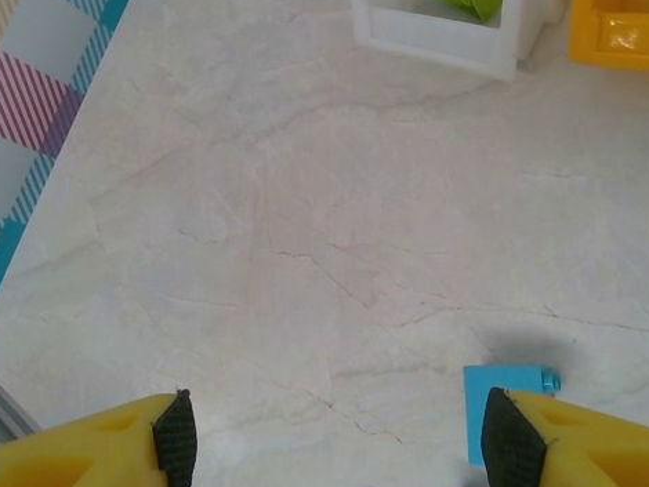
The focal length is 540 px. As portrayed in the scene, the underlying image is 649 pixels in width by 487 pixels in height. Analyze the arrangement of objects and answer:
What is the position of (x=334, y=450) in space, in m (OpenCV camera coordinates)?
(0.007, 0.128, 0.343)

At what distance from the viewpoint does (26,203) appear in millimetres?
652

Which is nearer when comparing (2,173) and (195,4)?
(195,4)

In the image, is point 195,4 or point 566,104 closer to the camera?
point 566,104

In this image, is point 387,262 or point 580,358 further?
point 387,262

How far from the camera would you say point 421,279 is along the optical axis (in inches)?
13.35

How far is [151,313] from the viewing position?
45.7 centimetres

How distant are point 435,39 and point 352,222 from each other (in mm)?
131

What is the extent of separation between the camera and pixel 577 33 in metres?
0.282

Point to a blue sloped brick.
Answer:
[490, 381]

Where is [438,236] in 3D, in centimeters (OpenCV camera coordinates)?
(7.2, -0.5, 34.0)

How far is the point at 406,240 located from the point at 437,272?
0.030m

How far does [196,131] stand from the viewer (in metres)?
0.482

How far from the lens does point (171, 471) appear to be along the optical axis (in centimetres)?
8.5

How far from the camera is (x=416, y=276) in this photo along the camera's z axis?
1.121ft

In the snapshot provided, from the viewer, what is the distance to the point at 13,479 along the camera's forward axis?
6.9cm

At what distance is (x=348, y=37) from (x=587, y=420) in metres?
0.388
